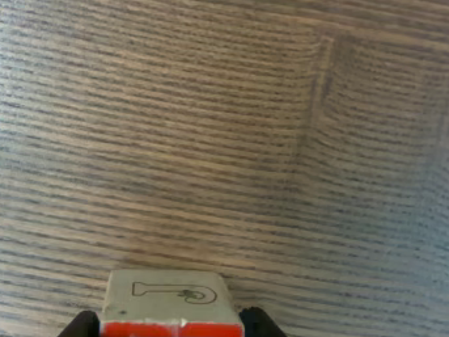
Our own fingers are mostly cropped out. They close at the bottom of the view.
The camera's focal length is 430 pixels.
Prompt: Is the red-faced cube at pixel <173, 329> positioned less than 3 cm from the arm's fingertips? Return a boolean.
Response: true

